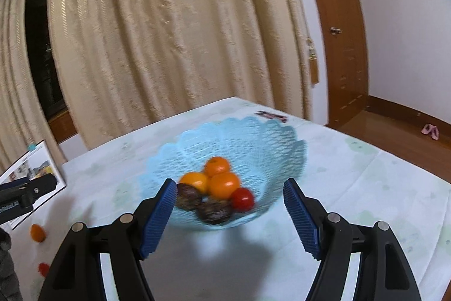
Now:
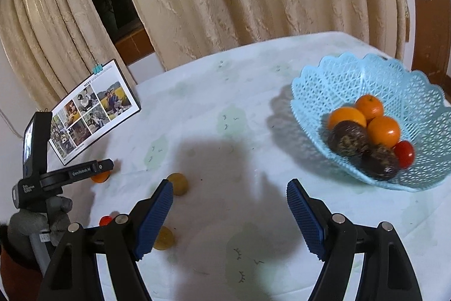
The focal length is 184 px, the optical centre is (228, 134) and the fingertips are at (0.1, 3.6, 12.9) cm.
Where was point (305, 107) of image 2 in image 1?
[161, 178]
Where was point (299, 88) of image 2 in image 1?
[155, 163]
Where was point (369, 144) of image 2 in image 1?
[202, 198]
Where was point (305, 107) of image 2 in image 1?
[160, 178]
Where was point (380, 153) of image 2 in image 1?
[208, 203]
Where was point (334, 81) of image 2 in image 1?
[194, 151]
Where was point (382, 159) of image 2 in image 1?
[206, 208]
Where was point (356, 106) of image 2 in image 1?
[203, 169]
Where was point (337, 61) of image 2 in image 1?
[196, 133]
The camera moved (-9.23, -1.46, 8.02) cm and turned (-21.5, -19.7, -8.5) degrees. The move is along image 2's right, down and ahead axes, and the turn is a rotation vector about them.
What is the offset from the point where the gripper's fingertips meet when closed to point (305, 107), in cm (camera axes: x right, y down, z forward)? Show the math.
Same point in image 1: (161, 178)
Lens distortion: too large to triangulate
Depth by eye ~ 18.9 cm
Right of the camera ~ 8.6 cm
Down from the camera ~ -2.9 cm
Offset = (right, down, depth) - fingertips = (8.6, -2.9, 18.9) - (0.1, 3.6, 12.9) = (8.5, -6.5, 6.0) cm
Would closing now pinch that exact spot? no
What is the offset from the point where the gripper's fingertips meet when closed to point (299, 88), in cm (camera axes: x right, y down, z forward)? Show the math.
Same point in image 1: (155, 163)
Lens distortion: too large to triangulate
Depth by eye ~ 19.3 cm
Right of the camera ~ 8.1 cm
Down from the camera ~ -5.3 cm
Offset = (right, down, depth) - fingertips = (8.1, -5.3, 19.3) - (0.1, 3.6, 12.9) = (8.0, -8.9, 6.4) cm
Would closing now pinch that exact spot? no
